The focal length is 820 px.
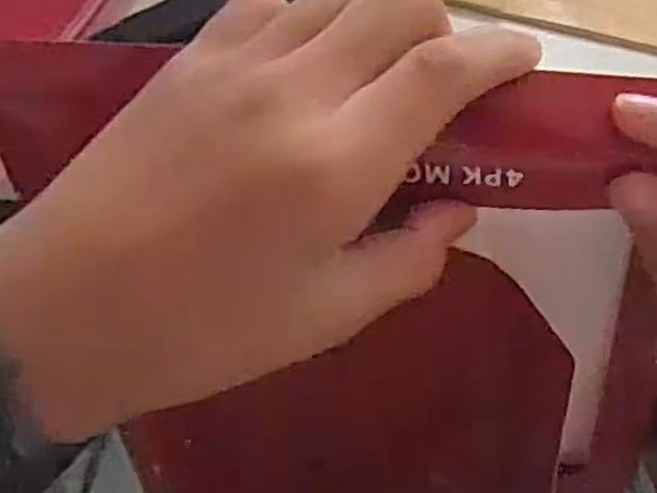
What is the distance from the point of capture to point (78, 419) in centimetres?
17.8

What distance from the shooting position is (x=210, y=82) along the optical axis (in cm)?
18.4

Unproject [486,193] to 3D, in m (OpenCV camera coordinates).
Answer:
(0.042, -0.014, 0.210)

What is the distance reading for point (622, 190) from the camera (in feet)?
0.643

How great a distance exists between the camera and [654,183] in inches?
7.59

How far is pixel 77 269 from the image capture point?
6.66 inches

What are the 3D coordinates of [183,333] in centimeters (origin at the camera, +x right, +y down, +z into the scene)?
(-2.8, 1.7, 18.1)

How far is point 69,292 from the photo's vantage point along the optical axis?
6.65 inches

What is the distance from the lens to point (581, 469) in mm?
377

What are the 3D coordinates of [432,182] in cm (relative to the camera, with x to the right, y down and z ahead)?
(2.7, -1.7, 21.0)

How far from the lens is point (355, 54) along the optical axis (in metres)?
0.180

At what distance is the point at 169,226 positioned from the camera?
0.171m
